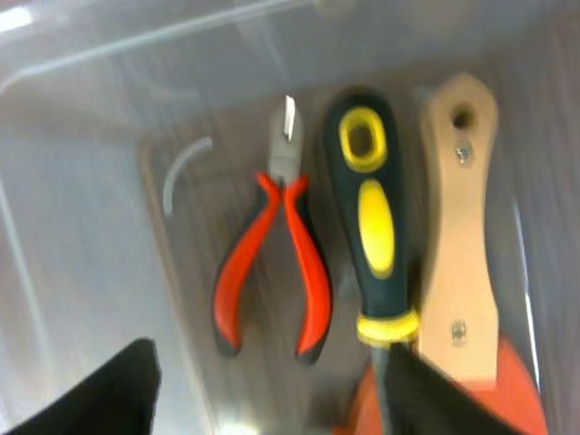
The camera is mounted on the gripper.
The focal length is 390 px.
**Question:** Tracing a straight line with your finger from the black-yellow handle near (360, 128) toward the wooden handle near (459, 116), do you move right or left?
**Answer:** right

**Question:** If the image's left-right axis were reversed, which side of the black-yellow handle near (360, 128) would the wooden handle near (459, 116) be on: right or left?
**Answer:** left

